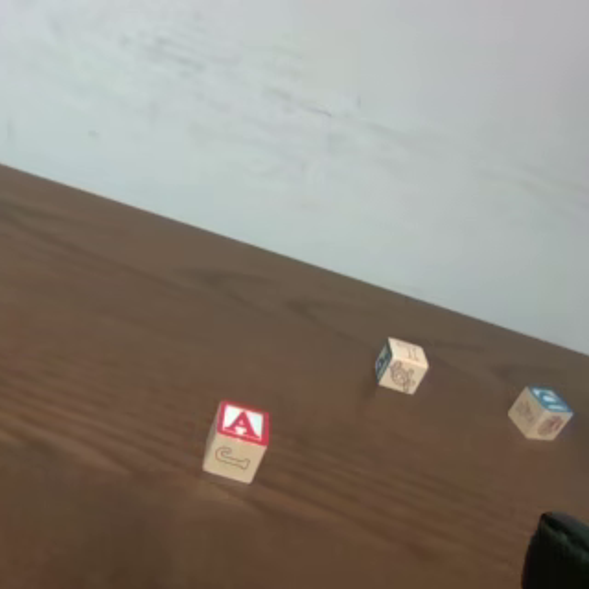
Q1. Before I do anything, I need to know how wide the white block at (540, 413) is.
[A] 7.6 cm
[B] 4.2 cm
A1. B

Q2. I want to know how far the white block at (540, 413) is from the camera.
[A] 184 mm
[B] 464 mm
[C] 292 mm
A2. B

